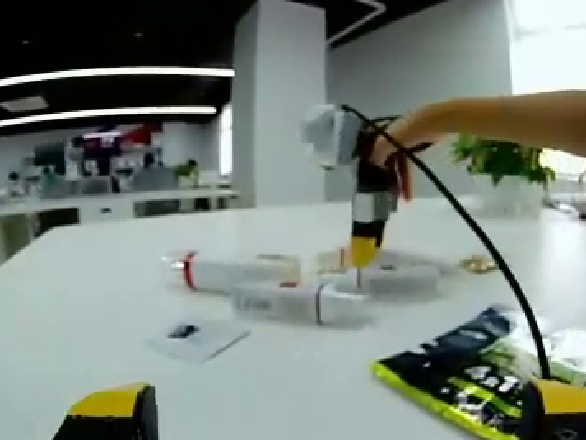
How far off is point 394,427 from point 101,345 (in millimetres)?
224

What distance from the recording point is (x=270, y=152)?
3.015 m

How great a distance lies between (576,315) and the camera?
9.22 inches

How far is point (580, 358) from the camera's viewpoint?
0.543ft

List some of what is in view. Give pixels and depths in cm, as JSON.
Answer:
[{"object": "white table", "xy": [282, 439], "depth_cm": 14.7}, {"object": "small card", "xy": [196, 338], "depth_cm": 25.8}]

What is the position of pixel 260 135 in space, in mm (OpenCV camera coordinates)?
(-286, -725, 2965)

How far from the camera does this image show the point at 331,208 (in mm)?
1167

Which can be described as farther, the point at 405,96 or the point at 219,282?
the point at 405,96

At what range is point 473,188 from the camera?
2548 millimetres

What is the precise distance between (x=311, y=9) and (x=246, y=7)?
689 millimetres

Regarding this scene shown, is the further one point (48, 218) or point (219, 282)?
point (48, 218)

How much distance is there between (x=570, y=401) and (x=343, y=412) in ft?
0.406

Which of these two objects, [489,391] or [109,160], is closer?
[489,391]

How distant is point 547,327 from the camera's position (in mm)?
221

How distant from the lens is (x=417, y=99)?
303.1cm

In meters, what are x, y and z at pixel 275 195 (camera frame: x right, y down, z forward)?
(-0.153, -0.216, 3.070)

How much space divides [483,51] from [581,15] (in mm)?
937

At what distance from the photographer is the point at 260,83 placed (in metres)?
2.911
